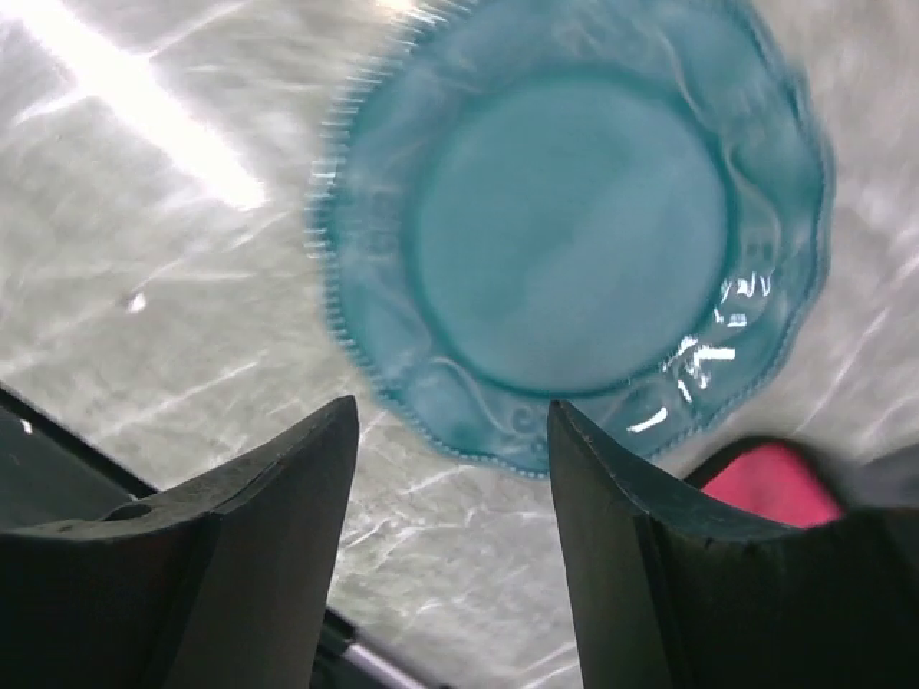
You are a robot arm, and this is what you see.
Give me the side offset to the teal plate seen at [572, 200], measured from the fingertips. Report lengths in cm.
It comes to 4.7 centimeters right.
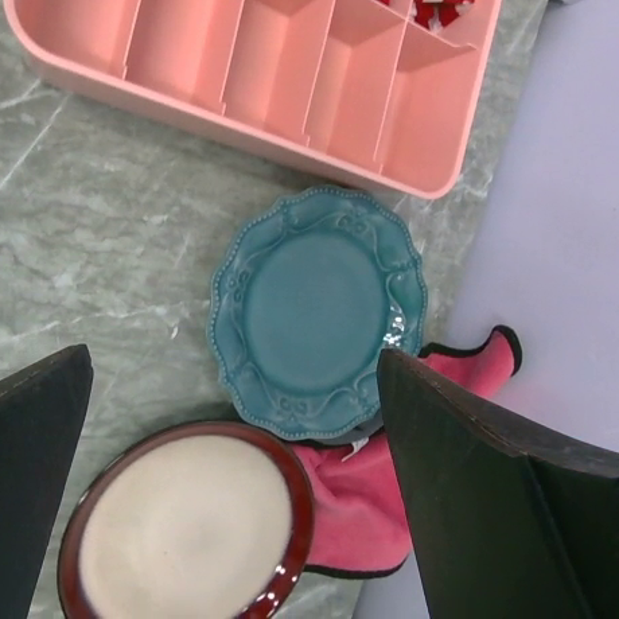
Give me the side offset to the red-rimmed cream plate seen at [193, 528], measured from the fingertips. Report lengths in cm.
It comes to 3.9 centimeters left.
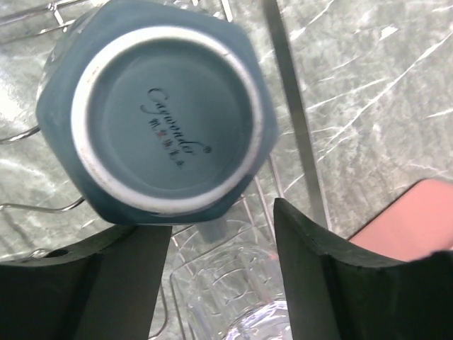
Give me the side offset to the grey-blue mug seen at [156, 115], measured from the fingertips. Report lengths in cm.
It comes to 1.3 centimeters left.
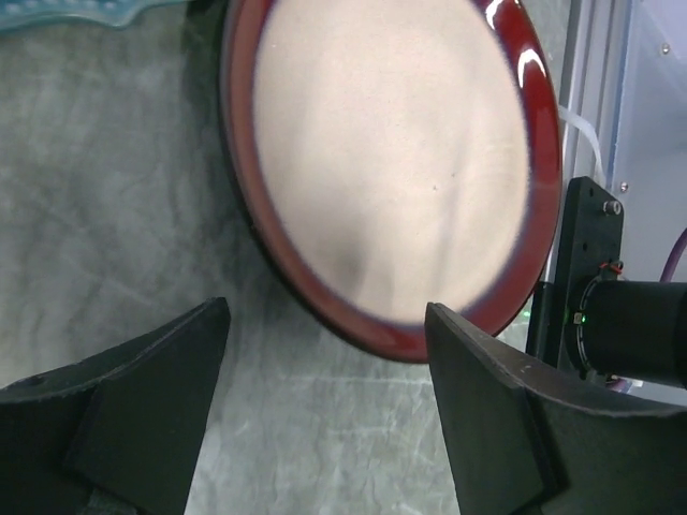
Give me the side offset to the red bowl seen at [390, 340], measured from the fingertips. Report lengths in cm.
It comes to 2.6 centimeters right.
